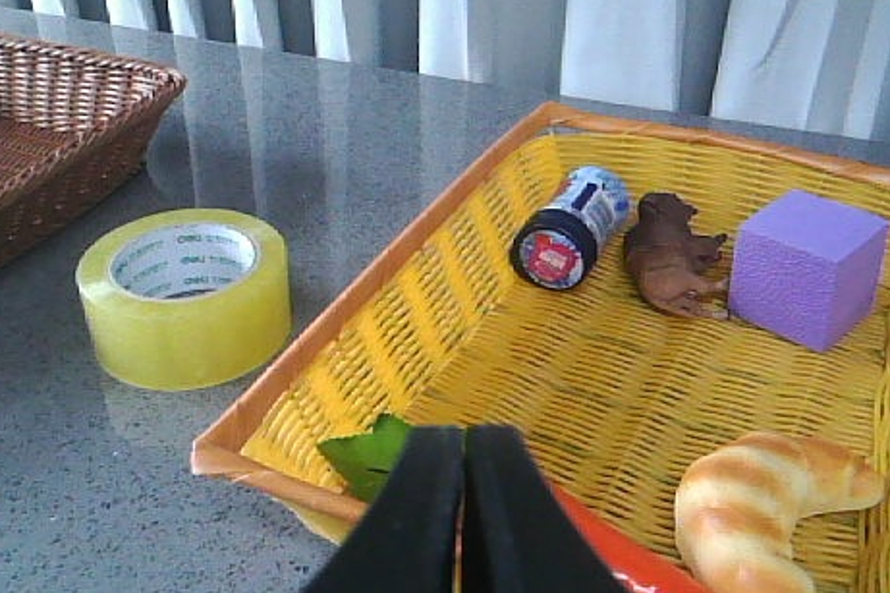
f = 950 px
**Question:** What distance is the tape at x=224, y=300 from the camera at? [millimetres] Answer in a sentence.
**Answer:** The range from the camera to the tape at x=224, y=300 is 508 mm.

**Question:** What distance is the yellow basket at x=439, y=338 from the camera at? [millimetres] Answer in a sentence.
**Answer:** The range from the camera to the yellow basket at x=439, y=338 is 515 mm.

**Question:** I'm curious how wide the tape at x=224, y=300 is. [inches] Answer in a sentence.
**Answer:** Measured across, the tape at x=224, y=300 comes to 4.3 in.

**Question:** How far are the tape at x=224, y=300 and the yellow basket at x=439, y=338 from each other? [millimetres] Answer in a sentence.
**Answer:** Taking depth into account, the tape at x=224, y=300 and the yellow basket at x=439, y=338 are 116 mm apart.

